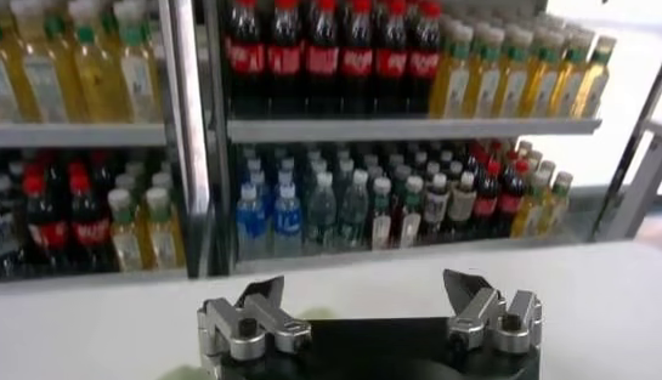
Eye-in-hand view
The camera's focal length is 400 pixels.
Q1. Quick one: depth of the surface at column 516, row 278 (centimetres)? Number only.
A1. 32.8

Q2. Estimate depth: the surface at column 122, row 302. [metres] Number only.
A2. 0.283

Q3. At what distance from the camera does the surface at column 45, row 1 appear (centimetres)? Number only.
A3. 69.1

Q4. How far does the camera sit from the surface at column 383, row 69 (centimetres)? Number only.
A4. 80.0

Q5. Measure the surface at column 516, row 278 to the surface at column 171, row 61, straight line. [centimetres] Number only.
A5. 54.9

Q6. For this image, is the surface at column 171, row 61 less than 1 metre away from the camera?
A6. Yes.

